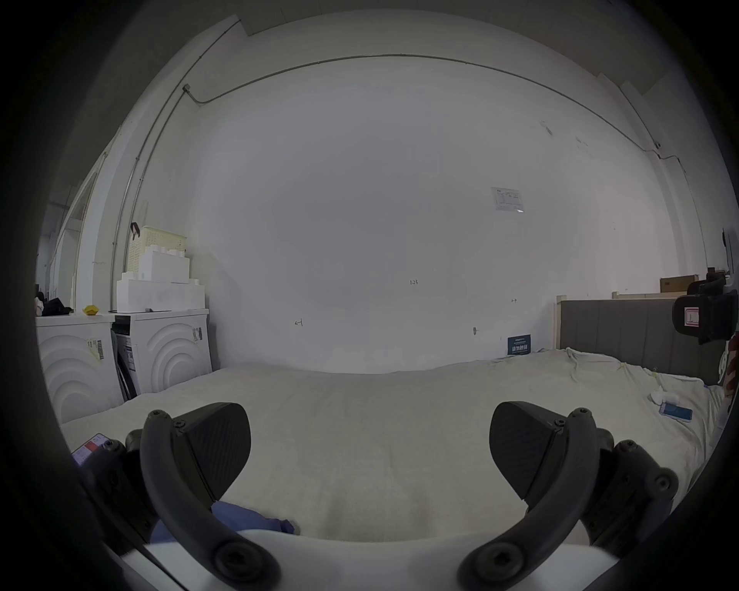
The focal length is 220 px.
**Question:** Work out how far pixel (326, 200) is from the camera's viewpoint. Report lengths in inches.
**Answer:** 46.9

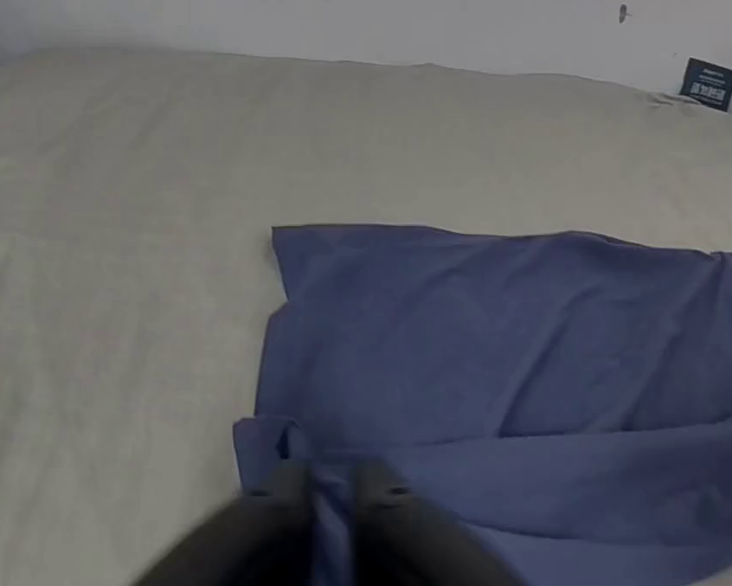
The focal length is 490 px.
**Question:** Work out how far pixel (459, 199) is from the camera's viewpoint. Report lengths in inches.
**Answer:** 20.4

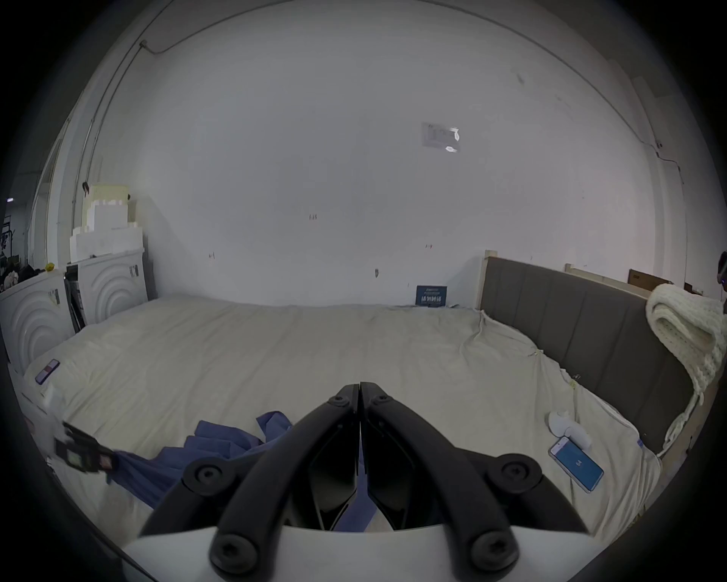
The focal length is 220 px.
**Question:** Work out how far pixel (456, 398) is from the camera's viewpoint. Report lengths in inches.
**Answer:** 17.3

